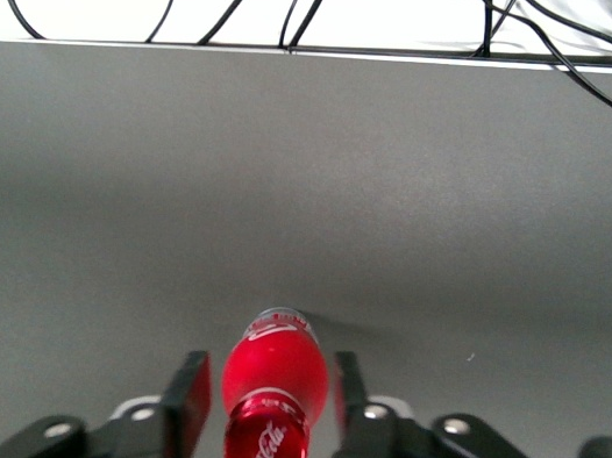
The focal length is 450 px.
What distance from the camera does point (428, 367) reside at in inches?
12.71

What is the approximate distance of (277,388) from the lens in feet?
0.526

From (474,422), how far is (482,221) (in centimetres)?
25.4

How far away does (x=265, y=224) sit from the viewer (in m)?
0.326

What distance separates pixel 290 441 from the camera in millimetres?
141

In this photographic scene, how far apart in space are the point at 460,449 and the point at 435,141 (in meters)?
0.275

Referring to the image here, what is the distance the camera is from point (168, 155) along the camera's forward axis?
0.327 meters

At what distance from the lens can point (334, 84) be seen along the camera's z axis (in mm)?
336

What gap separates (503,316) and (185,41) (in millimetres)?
316

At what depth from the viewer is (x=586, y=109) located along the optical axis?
0.343 m

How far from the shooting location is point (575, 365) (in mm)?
328

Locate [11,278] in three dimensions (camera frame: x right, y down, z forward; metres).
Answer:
(-0.213, 0.036, 0.315)

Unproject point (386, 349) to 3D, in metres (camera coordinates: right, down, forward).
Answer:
(0.057, 0.086, 0.323)

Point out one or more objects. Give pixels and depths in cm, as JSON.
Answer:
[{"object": "coke bottle", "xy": [274, 380], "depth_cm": 17.5}]

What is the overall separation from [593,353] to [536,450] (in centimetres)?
8.1
